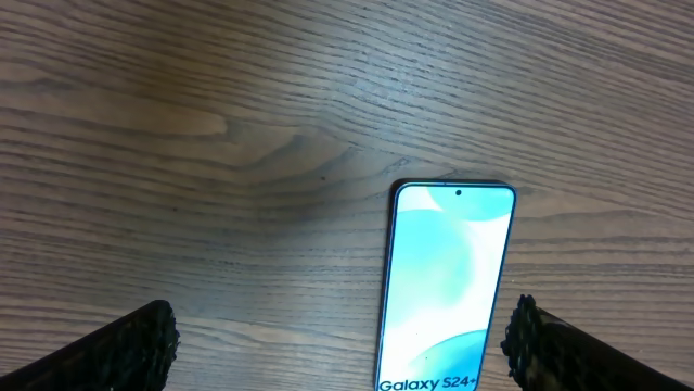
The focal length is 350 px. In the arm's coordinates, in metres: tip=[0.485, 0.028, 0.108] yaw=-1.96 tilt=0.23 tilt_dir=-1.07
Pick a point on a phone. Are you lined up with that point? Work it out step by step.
Phone: pixel (451, 215)
Going straight down, the gripper lands at: (317, 201)
Gap right in the image ~ 0.077 m
Gap up in the image ~ -0.007 m
Image right, in the arm's axes = (cos(yaw), sin(yaw)) = (cos(-1.96), sin(-1.96)) = (-0.379, -0.925)
Image up, in the arm's axes = (-sin(yaw), cos(yaw)) = (0.925, -0.379)
Move = gap right * image right + gap up * image up = 0.077 * (-0.379, -0.925) + (-0.007) * (0.925, -0.379) = (-0.036, -0.069) m
Goal = tip + move = (0.485, 0.028) + (-0.036, -0.069) = (0.449, -0.041) m
Length of the move = sqrt((-0.036)**2 + (-0.069)**2) = 0.078 m
Lined up (within 0.02 m)? 0.078 >= 0.02, so no
